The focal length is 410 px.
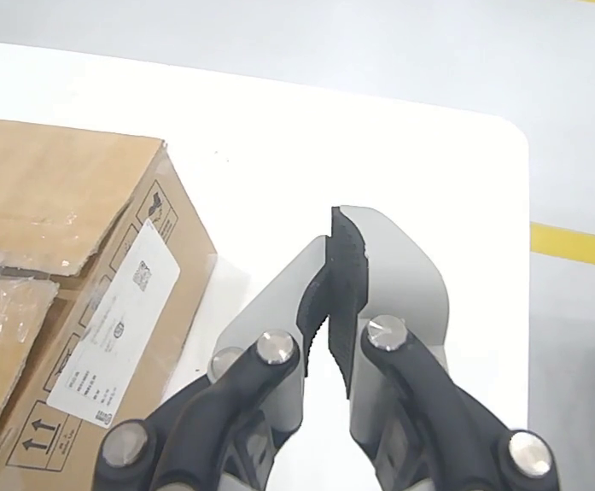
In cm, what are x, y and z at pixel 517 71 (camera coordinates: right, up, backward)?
(83.9, 67.3, -148.7)

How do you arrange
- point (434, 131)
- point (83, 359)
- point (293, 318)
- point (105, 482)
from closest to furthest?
1. point (105, 482)
2. point (293, 318)
3. point (83, 359)
4. point (434, 131)

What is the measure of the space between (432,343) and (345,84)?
1549 millimetres

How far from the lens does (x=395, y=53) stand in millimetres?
1588

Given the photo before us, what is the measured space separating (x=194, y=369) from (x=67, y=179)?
0.630 ft

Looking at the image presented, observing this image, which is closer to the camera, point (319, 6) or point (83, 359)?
point (83, 359)

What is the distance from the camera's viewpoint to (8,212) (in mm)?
274

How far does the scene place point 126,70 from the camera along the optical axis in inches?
24.31

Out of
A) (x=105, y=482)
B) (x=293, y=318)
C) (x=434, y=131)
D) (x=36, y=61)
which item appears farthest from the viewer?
(x=36, y=61)

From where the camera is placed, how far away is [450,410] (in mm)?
70

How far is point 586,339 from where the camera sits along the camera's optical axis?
3.090 feet

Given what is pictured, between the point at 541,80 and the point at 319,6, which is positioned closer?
the point at 541,80

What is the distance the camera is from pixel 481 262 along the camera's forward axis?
40.7 cm

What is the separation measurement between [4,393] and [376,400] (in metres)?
0.217

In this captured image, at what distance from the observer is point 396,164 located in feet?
1.583

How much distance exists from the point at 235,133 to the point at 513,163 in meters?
0.349

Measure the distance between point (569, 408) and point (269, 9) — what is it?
1.856 m

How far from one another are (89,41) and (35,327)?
6.311ft

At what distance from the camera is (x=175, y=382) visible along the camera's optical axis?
37.5cm

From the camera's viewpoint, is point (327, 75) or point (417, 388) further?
point (327, 75)

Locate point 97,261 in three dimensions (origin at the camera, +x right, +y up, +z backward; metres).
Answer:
(-0.122, -0.010, -0.258)

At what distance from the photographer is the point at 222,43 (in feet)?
5.553

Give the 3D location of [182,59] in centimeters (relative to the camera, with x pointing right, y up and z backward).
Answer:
(-46.9, 73.5, -165.6)
